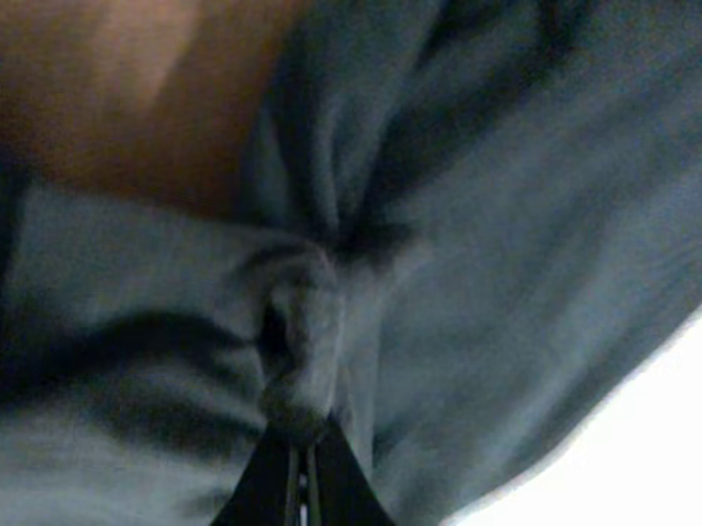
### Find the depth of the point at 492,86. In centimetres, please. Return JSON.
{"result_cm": 13.7}

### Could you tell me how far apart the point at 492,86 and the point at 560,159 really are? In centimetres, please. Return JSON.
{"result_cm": 3.4}

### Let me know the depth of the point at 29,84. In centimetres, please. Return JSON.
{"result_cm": 10.6}

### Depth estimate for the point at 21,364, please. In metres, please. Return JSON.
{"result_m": 0.131}

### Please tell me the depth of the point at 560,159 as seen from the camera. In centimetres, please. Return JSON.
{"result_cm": 15.1}

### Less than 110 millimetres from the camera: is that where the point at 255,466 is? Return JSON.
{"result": true}

